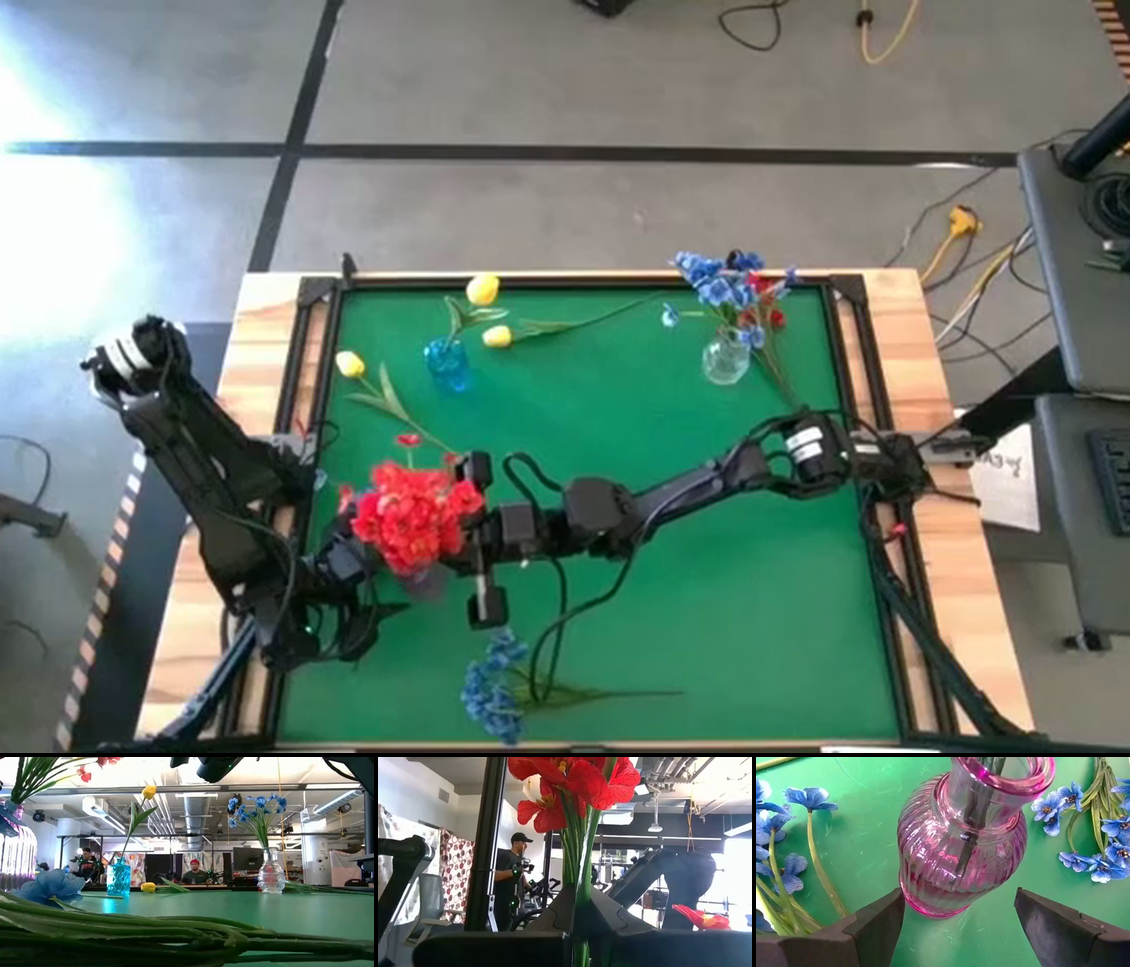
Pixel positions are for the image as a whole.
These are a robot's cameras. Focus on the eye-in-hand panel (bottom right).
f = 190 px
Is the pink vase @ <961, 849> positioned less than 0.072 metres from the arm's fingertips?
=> Yep.
